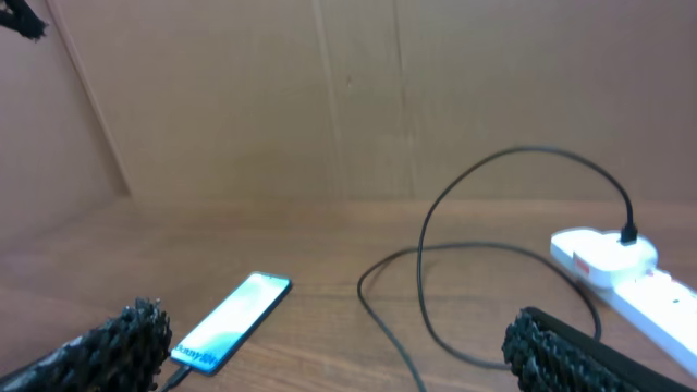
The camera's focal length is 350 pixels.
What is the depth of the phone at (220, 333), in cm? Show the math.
Actual span ≈ 15.5 cm
Opposite edges: (189, 365), (278, 276)
Span in the image = √((278 − 189)² + (365 − 276)²) = 126 px
Distance = focal length × actual span / span in the image = 350 × 15.5 / 126 = 43.1 cm
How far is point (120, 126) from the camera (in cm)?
90.9
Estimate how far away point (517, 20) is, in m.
0.50
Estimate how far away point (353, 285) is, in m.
0.47
